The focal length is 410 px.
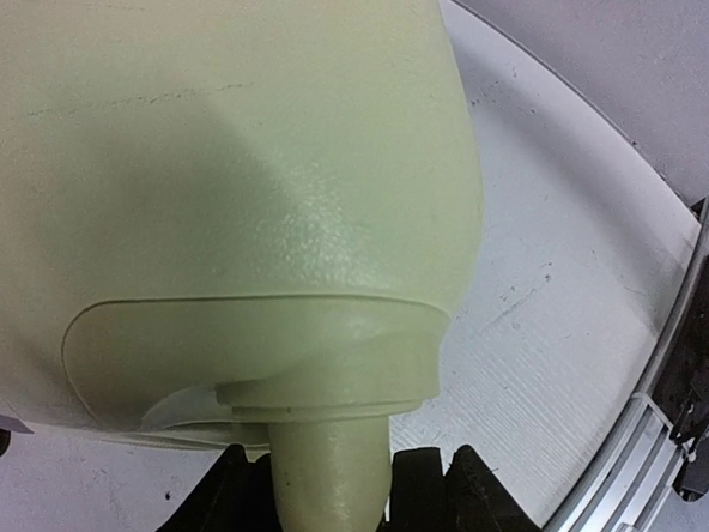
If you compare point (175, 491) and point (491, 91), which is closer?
point (175, 491)

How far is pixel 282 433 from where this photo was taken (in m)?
0.07

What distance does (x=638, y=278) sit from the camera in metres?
0.32

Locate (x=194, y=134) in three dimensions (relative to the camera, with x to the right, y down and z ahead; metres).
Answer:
(-0.026, -0.021, 0.060)

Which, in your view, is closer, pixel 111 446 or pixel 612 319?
pixel 111 446

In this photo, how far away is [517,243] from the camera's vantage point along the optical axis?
1.047ft

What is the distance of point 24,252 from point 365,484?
0.250ft

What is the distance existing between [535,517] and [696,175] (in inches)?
16.45

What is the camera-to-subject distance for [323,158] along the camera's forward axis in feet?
0.22

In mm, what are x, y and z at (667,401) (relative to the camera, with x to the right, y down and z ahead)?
(268, 118, 266)

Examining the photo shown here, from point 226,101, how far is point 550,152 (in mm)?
373

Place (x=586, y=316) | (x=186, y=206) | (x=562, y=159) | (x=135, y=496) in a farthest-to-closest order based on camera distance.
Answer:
1. (x=562, y=159)
2. (x=586, y=316)
3. (x=135, y=496)
4. (x=186, y=206)

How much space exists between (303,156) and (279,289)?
2.2cm

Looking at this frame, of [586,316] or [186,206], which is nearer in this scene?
[186,206]

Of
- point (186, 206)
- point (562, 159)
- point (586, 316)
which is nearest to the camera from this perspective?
point (186, 206)

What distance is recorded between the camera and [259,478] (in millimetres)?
79

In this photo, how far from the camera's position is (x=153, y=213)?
61 millimetres

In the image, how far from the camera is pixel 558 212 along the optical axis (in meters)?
0.34

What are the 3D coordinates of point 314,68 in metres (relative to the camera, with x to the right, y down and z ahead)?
(-0.007, -0.034, 0.064)

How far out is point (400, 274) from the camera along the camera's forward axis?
0.07 m

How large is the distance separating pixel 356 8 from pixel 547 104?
0.40 m

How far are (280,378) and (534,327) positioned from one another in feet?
0.91

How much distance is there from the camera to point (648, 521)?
237 mm
